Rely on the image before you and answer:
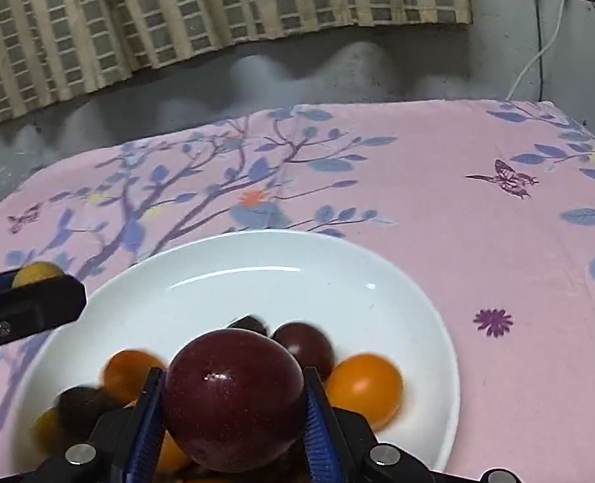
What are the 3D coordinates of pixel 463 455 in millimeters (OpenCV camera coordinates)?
(86, 101, 166)

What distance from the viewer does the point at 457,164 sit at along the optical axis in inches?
15.73

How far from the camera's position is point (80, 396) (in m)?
0.165

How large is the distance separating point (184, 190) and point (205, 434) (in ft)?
1.243

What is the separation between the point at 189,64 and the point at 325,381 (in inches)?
38.02

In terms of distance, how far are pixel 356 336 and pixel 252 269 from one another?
9.4 cm

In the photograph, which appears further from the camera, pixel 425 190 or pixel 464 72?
pixel 464 72

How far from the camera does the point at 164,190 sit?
0.444m

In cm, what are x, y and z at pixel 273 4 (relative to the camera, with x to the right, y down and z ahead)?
(-3.2, -52.0, 77.5)

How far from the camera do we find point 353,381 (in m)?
0.179

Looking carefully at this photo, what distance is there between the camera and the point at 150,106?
3.349 ft

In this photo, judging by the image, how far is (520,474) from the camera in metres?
0.150

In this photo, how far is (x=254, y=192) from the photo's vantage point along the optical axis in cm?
40.5

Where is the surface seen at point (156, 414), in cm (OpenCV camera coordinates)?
(-3.6, 4.5, 9.2)

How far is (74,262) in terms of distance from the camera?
1.198 feet

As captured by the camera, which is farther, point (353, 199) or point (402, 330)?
point (353, 199)

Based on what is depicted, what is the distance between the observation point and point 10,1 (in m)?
0.774

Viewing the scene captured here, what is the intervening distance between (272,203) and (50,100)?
96.7cm

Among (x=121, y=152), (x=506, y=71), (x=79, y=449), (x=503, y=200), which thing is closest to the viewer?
(x=79, y=449)

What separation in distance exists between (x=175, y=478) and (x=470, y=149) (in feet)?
1.398

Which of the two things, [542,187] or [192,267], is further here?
[542,187]

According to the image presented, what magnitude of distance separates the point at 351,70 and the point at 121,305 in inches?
33.56

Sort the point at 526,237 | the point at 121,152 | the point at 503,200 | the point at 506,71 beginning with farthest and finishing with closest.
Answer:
the point at 506,71
the point at 121,152
the point at 503,200
the point at 526,237
